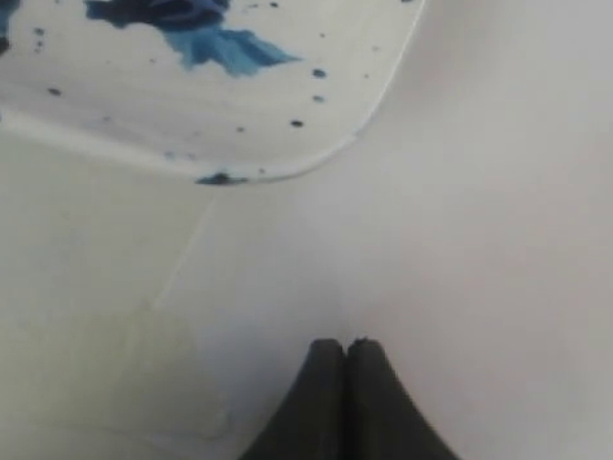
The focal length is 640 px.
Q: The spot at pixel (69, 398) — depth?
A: The camera is 10.8 centimetres from the spot at pixel (69, 398).
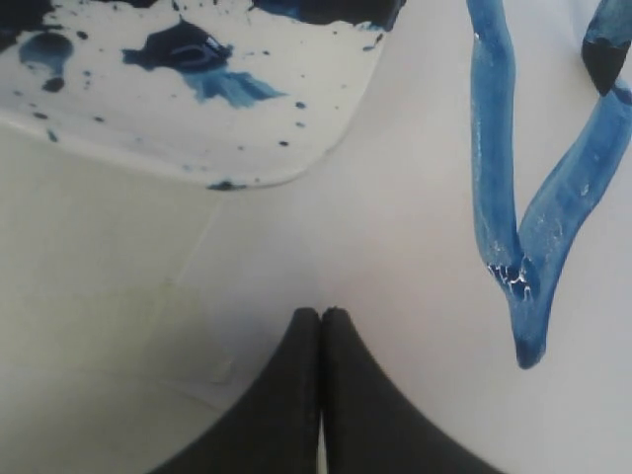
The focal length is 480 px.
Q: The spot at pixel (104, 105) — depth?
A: The camera is 9.8 centimetres from the spot at pixel (104, 105).
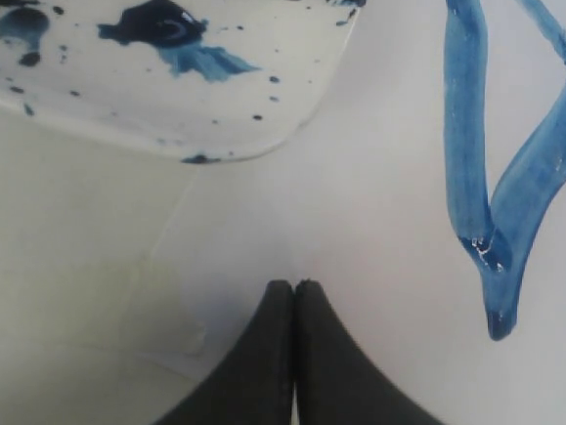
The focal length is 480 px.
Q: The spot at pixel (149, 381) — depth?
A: The camera is 11.2 centimetres from the spot at pixel (149, 381).
